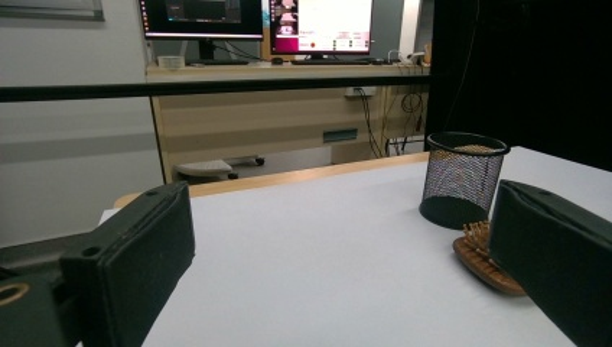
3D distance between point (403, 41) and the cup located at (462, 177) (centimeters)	507
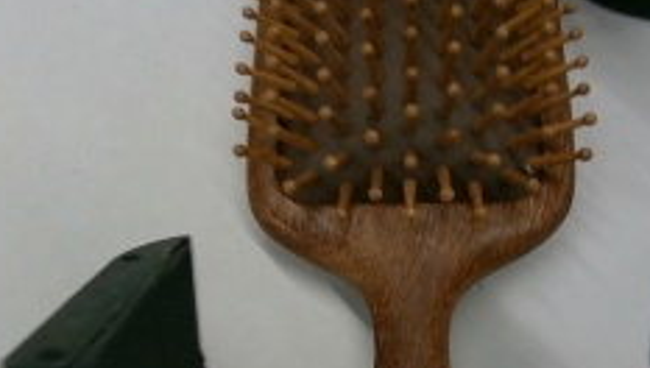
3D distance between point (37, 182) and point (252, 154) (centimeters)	7
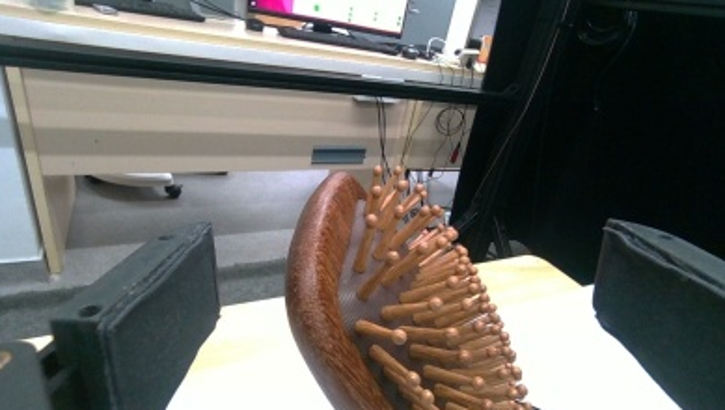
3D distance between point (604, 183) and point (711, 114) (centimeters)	33
